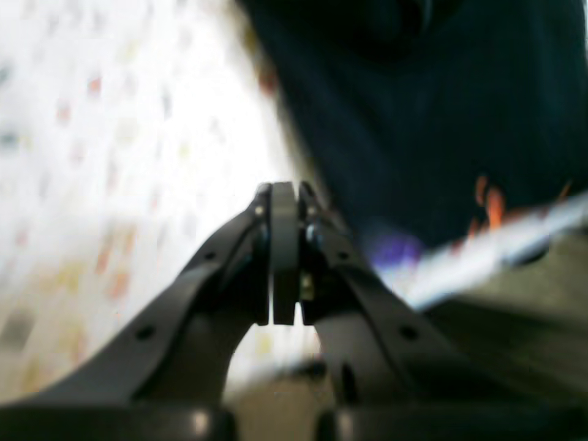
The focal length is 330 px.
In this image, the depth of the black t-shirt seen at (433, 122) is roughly 22 cm.
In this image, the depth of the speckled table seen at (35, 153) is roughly 18 cm.
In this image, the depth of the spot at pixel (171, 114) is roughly 20 cm.
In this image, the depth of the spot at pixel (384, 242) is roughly 21 cm.
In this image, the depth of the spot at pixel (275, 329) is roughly 19 cm.
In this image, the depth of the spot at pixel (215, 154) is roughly 20 cm.
